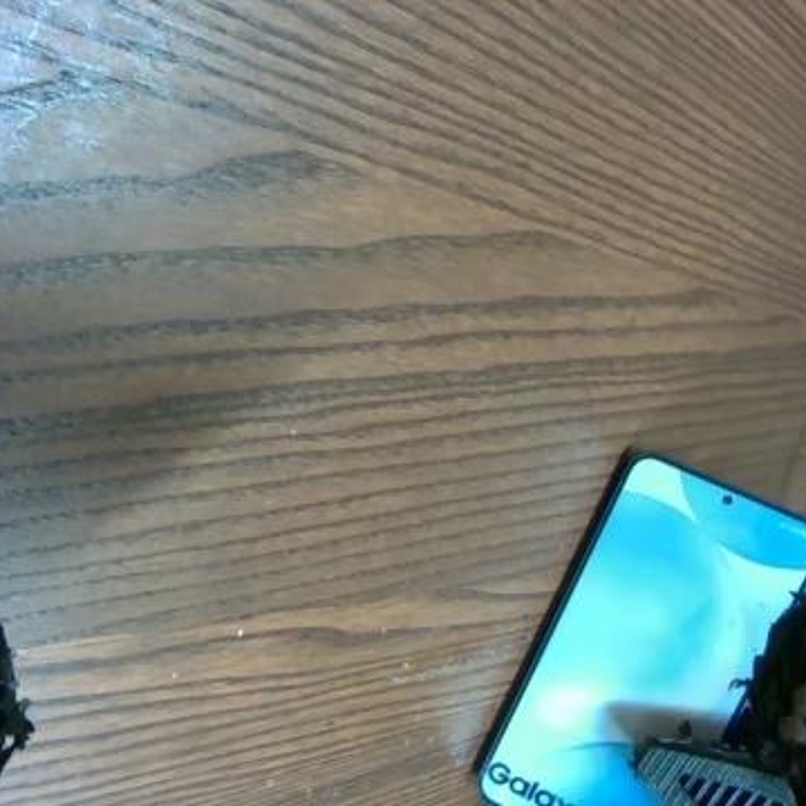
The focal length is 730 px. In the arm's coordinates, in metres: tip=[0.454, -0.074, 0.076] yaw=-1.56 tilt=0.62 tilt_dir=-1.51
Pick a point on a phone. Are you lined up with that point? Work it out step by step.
Phone: at (695, 563)
Going straight down, the gripper lands at: (142, 430)
Gap right in the picture: about 0.196 m
Gap up in the picture: about -0.101 m
Picture right, in the arm's axes = (cos(yaw), sin(yaw)) = (cos(-1.56), sin(-1.56)) = (0.011, -1.000)
Picture up, in the arm's axes = (-sin(yaw), cos(yaw)) = (1.000, 0.011)
Move = gap right * picture right + gap up * picture up = 0.196 * (0.011, -1.000) + (-0.101) * (1.000, 0.011) = (-0.099, -0.197) m
Target = tip + move = (0.454, -0.074) + (-0.099, -0.197) = (0.355, -0.271) m
Distance to move = sqrt((-0.099)^2 + (-0.197)^2) = 0.220 m
Lined up (within 0.02 m)? 0.220 >= 0.02, so no
